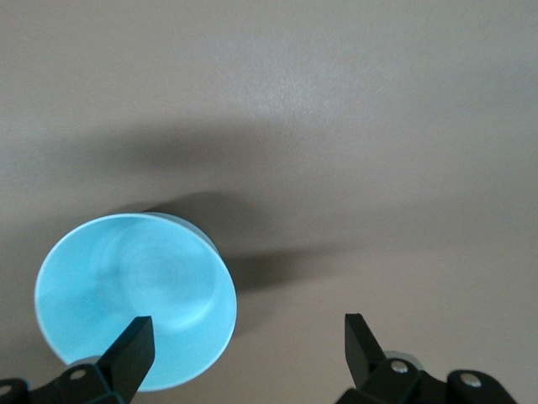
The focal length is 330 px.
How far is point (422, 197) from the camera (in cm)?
23.9
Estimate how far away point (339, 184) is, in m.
0.23
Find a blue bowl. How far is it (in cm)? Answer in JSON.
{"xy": [122, 267], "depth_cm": 23.7}
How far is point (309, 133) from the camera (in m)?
0.22
